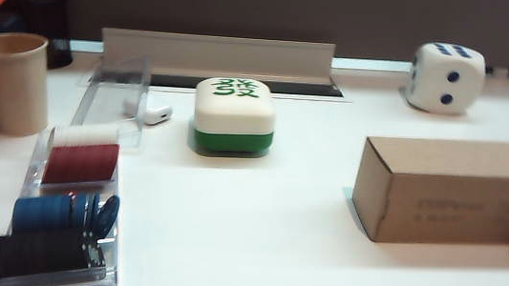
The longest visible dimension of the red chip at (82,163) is 2 in.
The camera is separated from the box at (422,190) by 13 in.
